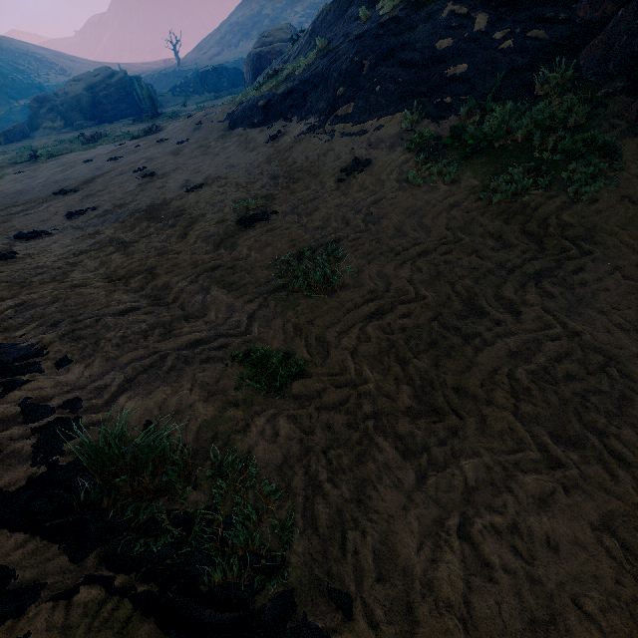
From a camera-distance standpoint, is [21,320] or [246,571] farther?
[21,320]

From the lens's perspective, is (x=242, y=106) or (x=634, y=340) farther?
(x=242, y=106)

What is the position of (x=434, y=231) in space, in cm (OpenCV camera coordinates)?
(169, -128, 468)

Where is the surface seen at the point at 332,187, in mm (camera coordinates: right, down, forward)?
(285, -2772, 6746)

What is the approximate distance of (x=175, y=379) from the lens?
9.25 ft

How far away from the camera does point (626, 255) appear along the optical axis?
137 inches

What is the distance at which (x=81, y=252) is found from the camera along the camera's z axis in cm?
616

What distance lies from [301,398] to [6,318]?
380 cm

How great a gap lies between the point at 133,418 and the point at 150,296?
8.28 ft

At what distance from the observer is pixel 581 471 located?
6.59 ft

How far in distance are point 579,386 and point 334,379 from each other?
75.6 inches

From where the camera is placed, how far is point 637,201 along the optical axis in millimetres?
3965

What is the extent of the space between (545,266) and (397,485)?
317 cm

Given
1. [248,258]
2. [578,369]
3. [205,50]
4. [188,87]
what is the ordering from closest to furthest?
[578,369] → [248,258] → [188,87] → [205,50]

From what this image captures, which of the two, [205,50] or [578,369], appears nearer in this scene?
[578,369]

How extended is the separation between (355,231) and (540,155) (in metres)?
3.20

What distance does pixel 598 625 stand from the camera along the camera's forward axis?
1408mm

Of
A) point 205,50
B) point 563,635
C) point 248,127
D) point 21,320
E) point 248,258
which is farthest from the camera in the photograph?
point 205,50

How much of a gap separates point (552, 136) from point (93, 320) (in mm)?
7280

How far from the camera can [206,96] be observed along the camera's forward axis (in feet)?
136

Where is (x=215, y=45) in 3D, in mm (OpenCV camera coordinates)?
(-24844, -65891, 76812)

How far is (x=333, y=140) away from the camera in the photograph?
334 inches

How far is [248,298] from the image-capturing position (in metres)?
4.14
